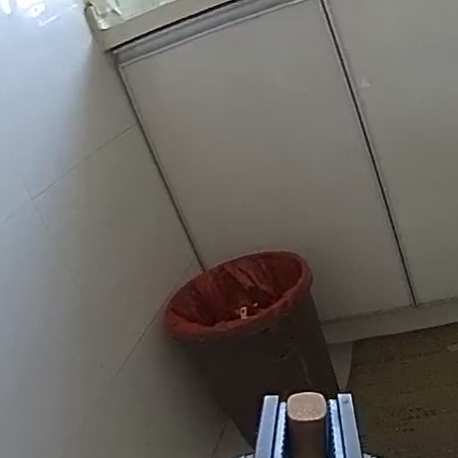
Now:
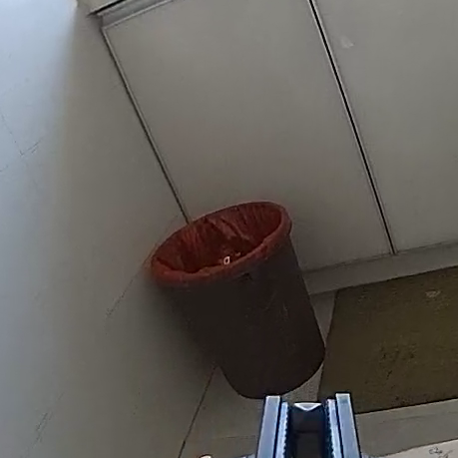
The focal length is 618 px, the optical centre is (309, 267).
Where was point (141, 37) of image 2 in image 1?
[159, 76]
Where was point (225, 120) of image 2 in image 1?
[243, 165]
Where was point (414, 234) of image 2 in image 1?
[436, 286]
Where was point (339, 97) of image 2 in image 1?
[363, 144]
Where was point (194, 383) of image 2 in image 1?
[206, 436]
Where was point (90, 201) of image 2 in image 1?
[102, 247]
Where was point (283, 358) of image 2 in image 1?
hidden
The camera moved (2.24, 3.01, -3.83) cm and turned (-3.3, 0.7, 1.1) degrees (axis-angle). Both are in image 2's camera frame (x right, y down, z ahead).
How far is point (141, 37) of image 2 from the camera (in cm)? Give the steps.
In image 1: (159, 76)
Lens distortion: too large to triangulate
Depth by eye ≈ 106.7 cm
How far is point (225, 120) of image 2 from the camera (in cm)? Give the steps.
In image 1: (243, 165)
Lens distortion: small
Without the rotation = (243, 165) rotated by (3.3, -0.7, -1.1) degrees = (232, 129)
Parallax in y = 129 - 120 = 9 px, too small to triangulate
Depth by eye ≈ 113.8 cm
